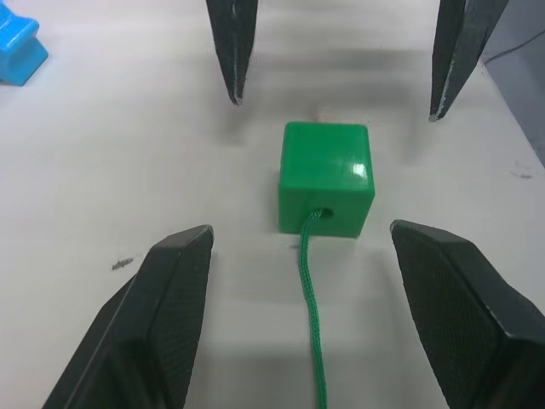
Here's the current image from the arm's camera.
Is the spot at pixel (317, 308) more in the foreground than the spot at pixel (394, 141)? Yep.
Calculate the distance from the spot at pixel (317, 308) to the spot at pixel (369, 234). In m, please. ~0.03 m.
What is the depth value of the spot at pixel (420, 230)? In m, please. ~0.08 m.
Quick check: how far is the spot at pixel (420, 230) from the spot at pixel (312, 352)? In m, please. ~0.05 m.
